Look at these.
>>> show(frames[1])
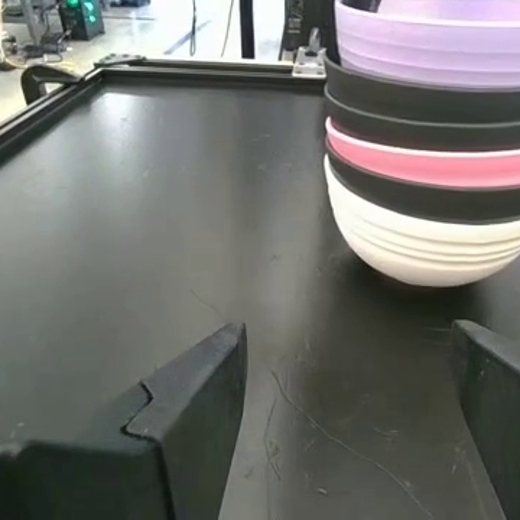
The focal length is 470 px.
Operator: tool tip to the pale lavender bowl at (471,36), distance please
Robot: 5.7 inches.
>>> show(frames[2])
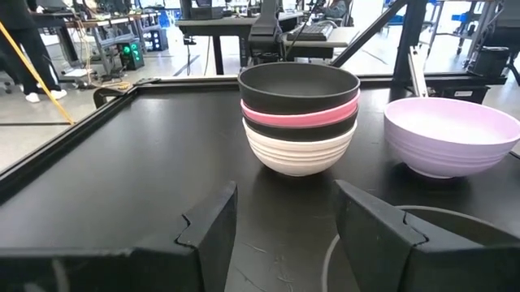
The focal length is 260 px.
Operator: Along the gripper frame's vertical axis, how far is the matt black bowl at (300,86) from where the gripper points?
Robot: Up 0.3 inches.
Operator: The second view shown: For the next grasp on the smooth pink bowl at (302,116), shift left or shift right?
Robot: Right.
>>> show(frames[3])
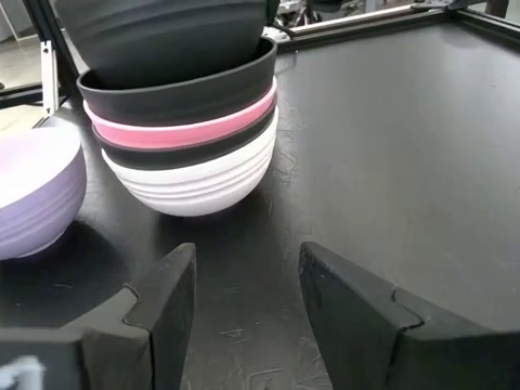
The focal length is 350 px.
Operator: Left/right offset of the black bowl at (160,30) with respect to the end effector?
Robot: Left 1.7 inches.
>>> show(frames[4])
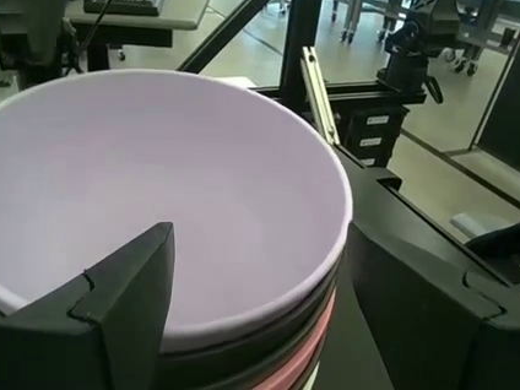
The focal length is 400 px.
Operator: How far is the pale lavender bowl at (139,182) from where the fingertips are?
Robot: 4.6 inches.
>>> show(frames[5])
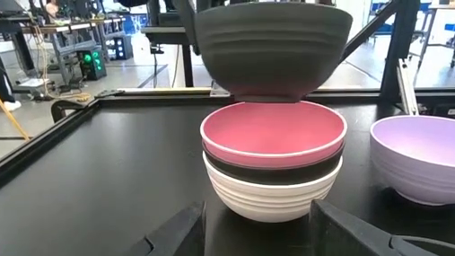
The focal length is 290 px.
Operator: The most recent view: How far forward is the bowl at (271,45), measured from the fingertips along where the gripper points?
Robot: 5.3 inches.
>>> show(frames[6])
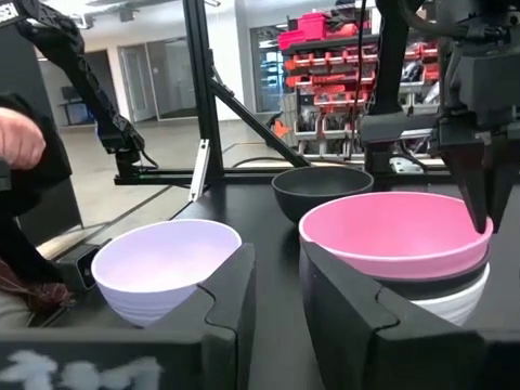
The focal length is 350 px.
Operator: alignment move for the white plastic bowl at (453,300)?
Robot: Right 5.6 inches, then down 4.1 inches.
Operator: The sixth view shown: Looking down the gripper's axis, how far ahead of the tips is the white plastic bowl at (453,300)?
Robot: 4.5 inches.
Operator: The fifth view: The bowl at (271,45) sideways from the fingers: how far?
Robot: Right 0.7 inches.
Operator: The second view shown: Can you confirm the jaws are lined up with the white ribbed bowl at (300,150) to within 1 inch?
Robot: No.
